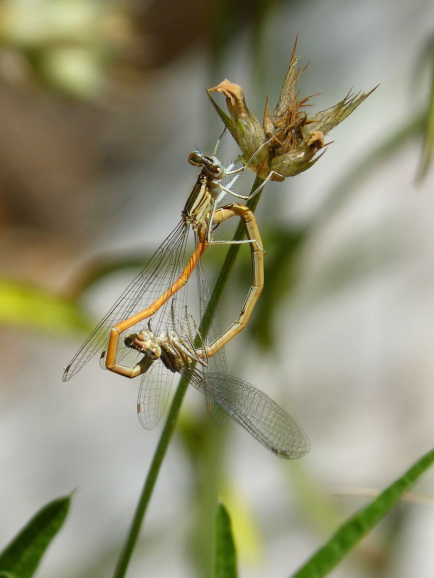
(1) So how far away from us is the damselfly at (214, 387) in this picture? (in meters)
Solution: 0.086 m
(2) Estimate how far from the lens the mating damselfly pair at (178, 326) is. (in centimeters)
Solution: 8.0 cm
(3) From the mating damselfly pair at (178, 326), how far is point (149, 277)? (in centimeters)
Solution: 1.1 cm
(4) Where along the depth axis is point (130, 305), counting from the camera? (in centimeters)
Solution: 8.8 cm
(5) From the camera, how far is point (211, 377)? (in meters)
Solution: 0.085 m
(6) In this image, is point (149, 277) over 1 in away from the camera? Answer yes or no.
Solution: yes
